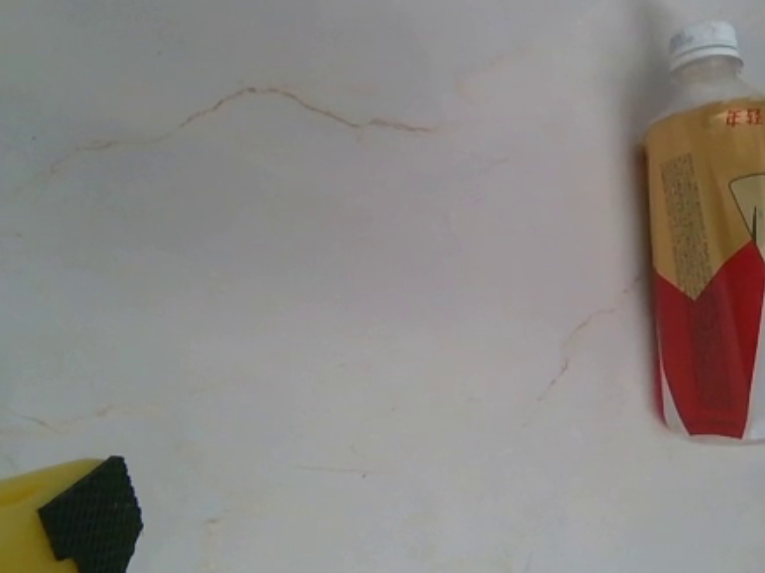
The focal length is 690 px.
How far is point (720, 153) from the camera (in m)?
0.283
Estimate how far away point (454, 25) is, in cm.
27.6
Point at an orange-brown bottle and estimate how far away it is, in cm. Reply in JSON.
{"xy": [743, 375], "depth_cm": 26.5}
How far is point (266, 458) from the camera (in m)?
0.200
